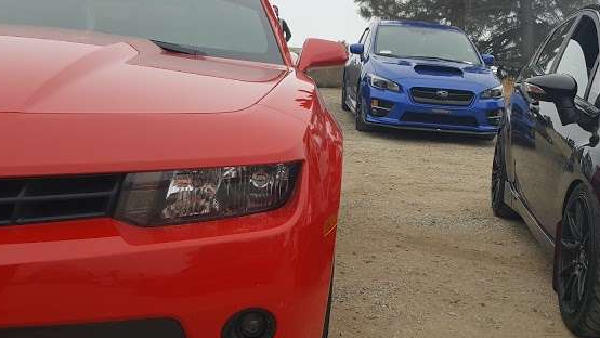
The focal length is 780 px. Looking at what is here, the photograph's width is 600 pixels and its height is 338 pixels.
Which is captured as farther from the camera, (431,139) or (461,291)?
(431,139)

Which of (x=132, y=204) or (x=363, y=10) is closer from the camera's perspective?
(x=132, y=204)

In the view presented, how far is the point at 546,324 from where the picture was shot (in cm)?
317

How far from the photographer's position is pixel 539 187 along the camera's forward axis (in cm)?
374

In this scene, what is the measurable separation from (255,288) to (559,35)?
3.44 m

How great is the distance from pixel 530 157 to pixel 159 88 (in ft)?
8.32

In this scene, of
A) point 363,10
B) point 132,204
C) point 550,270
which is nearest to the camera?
point 132,204

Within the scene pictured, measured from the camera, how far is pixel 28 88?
1.84m

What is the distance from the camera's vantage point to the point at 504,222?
4.89 meters

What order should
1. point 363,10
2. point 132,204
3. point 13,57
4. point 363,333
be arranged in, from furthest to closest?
point 363,10 → point 363,333 → point 13,57 → point 132,204

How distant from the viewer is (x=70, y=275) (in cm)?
158

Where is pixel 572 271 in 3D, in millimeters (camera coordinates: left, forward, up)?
(-1102, 3084, -416)

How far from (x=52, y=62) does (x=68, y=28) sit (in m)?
0.77

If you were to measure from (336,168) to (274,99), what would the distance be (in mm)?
304

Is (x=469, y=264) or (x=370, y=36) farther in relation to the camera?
(x=370, y=36)

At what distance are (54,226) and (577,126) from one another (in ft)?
7.79

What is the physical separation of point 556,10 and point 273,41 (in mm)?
22875

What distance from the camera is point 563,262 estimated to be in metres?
3.20

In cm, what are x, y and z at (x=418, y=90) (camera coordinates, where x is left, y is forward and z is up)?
(-133, 864, 88)

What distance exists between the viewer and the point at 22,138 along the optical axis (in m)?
1.64

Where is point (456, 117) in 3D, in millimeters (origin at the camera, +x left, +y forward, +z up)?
(-1770, 8670, 581)

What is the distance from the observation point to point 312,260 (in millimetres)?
1831

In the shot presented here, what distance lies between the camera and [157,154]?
1.67 meters
